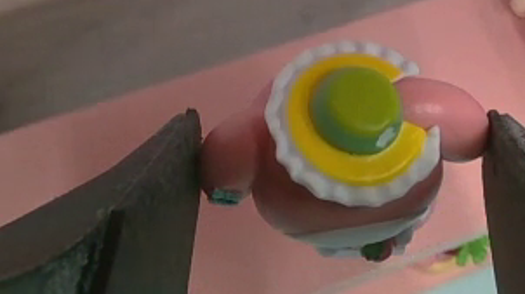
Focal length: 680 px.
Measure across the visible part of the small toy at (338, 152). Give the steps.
True span ≈ 4.1 cm
Opposite edges: (292, 236), (396, 52)
Apparent span = √((396 − 292)² + (236 − 52)²) = 211 px
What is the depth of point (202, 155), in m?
0.13
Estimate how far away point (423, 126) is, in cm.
12.7
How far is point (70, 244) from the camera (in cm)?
8.0
